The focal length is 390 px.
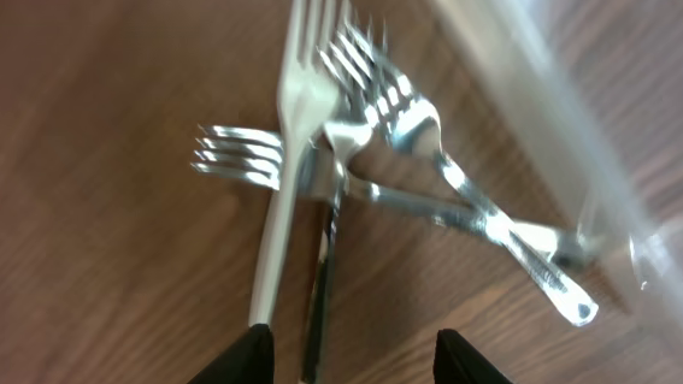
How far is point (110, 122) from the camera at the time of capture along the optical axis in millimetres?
191

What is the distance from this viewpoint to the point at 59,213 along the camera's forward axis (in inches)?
8.11

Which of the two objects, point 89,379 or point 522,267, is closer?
point 522,267

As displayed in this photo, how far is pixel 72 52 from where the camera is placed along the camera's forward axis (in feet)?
0.603

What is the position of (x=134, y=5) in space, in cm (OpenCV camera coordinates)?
(-9.1, -8.2, 17.6)

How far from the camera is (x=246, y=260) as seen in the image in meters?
0.204

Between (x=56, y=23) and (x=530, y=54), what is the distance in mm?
211

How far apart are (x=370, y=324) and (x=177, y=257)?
4.26 inches

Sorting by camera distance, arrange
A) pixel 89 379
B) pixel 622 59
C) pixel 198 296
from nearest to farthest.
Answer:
1. pixel 622 59
2. pixel 198 296
3. pixel 89 379

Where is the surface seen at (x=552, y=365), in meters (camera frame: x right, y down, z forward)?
(0.116, 0.096, 0.207)

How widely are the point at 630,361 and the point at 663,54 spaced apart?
0.519 feet

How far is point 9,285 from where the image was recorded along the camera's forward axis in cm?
22.0

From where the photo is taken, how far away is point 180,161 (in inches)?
7.61

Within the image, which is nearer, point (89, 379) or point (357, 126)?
point (357, 126)

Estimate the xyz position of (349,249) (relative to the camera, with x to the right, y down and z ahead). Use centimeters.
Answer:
(0.4, 2.9, 19.8)

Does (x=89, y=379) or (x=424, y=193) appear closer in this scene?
(x=424, y=193)

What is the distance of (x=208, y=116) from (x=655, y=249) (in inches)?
8.95

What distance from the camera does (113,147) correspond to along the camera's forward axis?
19.4cm

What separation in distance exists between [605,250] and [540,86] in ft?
0.294

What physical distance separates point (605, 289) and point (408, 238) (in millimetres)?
105

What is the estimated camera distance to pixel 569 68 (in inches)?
6.61

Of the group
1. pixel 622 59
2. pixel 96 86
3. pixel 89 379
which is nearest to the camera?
pixel 622 59

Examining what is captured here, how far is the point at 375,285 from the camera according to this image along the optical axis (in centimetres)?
20.2
